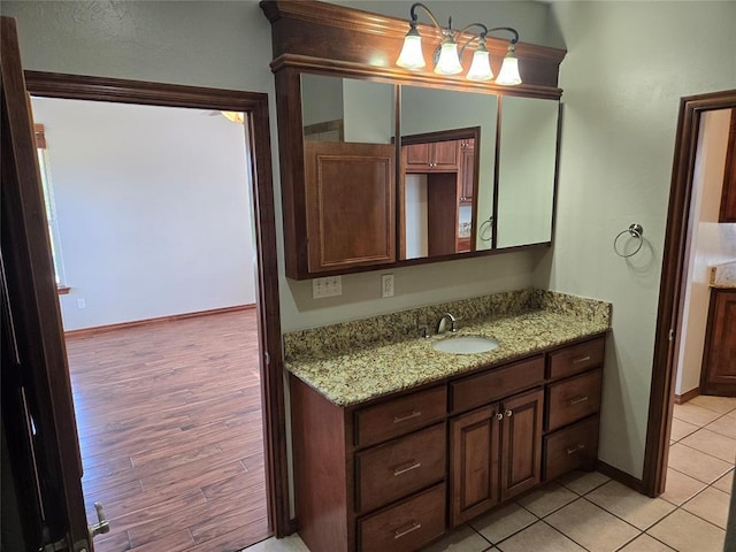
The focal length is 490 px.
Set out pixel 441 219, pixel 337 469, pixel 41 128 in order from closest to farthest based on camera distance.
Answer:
1. pixel 337 469
2. pixel 441 219
3. pixel 41 128

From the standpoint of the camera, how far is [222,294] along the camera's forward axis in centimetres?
638

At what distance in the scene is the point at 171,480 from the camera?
9.12 ft

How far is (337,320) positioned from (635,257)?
4.97ft

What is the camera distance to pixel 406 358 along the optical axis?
7.12ft

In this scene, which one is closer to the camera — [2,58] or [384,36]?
[2,58]

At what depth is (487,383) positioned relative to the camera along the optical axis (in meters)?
2.17

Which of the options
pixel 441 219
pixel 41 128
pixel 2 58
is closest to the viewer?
pixel 2 58

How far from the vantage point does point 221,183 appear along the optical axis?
6133 mm

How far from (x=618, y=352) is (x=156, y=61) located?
2517mm

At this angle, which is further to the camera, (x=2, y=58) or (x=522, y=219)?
(x=522, y=219)

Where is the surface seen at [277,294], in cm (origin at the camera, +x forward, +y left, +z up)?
(210, 38, -8)

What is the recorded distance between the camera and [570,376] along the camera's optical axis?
8.25 feet

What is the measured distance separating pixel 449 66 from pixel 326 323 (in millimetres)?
1231

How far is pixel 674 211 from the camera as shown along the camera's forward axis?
7.45 feet

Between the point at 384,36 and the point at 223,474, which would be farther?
the point at 223,474

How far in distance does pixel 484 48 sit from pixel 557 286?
1406 mm

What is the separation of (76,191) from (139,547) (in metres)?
4.19

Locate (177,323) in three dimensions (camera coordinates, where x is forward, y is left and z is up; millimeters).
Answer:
(5945, 2296, -576)

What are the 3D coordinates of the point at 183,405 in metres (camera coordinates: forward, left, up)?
(3.70, 1.39, -0.97)

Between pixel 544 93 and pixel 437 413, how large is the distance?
1736 millimetres

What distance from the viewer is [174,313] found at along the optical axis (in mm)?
6047

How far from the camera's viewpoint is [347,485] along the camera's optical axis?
1849 mm
